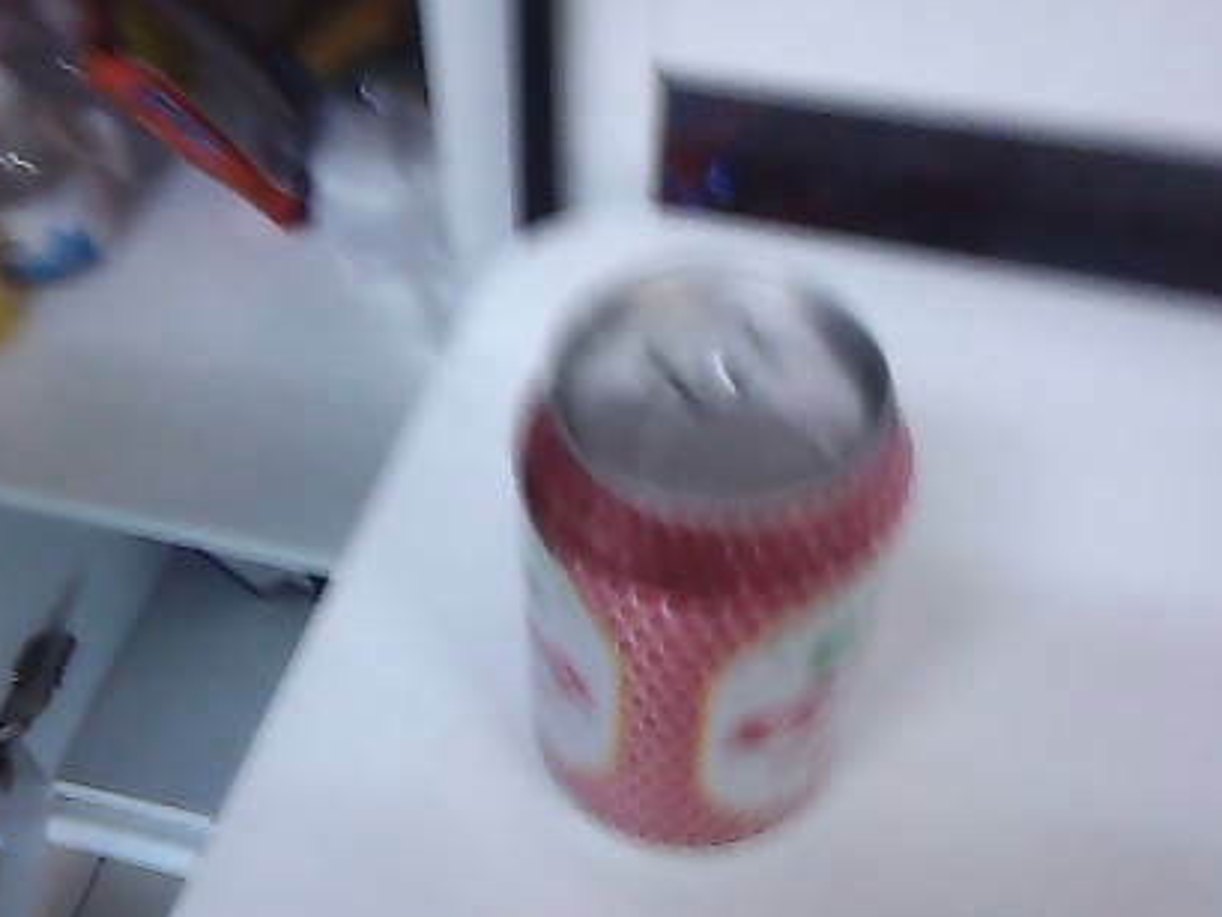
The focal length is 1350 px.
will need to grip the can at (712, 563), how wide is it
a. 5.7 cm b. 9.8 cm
a.
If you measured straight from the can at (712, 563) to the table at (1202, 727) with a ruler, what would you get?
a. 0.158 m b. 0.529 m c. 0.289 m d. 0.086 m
a.
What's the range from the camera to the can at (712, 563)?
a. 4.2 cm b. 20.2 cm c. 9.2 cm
b.
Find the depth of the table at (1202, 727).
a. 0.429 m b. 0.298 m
b.
